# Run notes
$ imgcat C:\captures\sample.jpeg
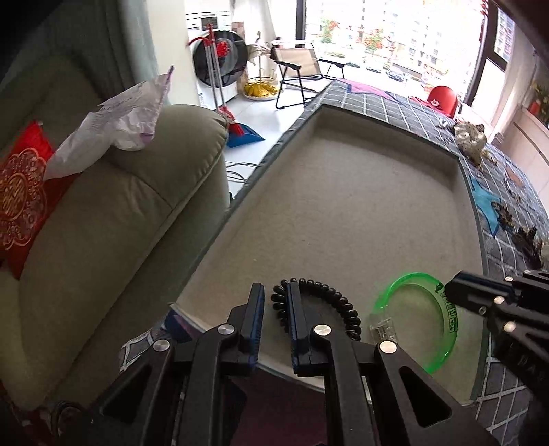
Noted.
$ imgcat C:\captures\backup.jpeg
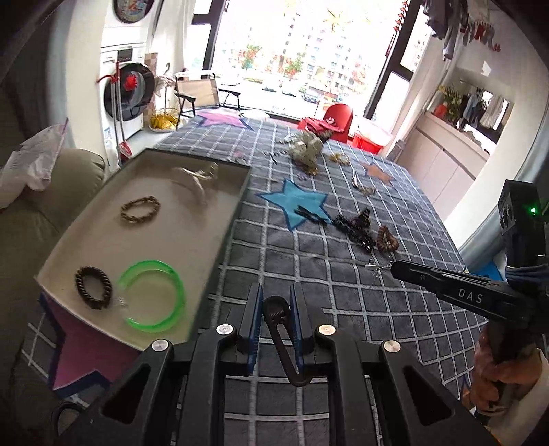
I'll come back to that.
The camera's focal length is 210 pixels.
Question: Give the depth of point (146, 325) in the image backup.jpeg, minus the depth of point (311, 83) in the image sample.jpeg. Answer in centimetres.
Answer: -111.8 cm

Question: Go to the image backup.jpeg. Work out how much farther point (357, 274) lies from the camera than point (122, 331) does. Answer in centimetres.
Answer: approximately 12.4 cm

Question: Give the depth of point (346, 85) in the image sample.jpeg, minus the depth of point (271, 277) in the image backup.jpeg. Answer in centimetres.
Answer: 18.2 cm

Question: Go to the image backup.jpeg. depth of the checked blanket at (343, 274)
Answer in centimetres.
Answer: approximately 26.6 cm

